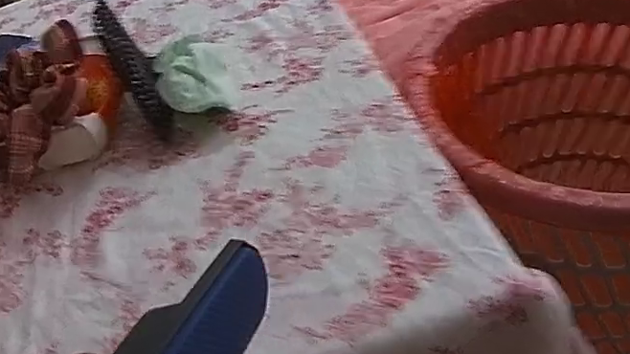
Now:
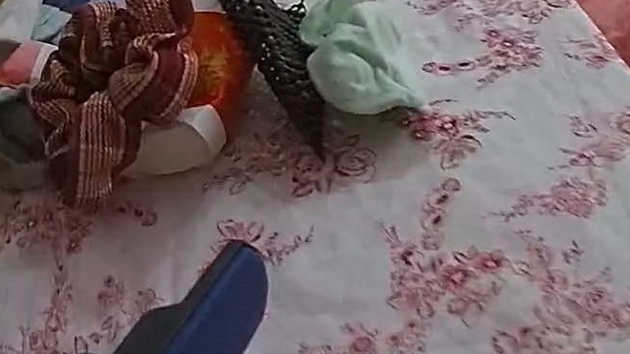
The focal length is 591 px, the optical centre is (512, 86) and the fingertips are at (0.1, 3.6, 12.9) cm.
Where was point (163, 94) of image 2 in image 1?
[65, 103]
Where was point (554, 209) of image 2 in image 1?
[309, 164]
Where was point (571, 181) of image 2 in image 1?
[323, 147]
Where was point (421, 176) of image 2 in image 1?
[229, 151]
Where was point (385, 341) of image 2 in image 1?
[193, 242]
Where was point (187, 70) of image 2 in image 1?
[80, 88]
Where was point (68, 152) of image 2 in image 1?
[4, 144]
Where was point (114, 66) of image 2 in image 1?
[34, 87]
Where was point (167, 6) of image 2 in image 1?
[67, 46]
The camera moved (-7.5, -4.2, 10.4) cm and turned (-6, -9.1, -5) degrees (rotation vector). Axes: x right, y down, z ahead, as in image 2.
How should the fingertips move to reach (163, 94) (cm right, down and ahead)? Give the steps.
Match in image 1: (65, 103)
Lens distortion: too large to triangulate
Depth ~ 18.3 cm
Right of the camera ~ -12.4 cm
Down from the camera ~ 0.3 cm
From the fingertips = (right, down, depth) - fingertips = (-12.4, 0.3, 18.3) - (0.1, 3.6, 12.9) = (-12.5, -3.3, 5.4) cm
Is that point where the fingertips would close? no
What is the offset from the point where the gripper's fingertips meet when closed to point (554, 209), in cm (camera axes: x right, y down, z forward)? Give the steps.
Match in image 1: (309, 164)
Lens distortion: too large to triangulate
Depth ~ 20.7 cm
Right of the camera = (x - centre x) * depth / focal length = (554 - 512) * 20.7 / 591 = 1.5 cm
Down from the camera = (y - centre y) * depth / focal length = (209 - 86) * 20.7 / 591 = 4.3 cm
From the fingertips = (right, down, depth) - fingertips = (1.5, 4.3, 20.7) - (0.1, 3.6, 12.9) = (1.4, 0.7, 7.8) cm
Is that point where the fingertips would close? no
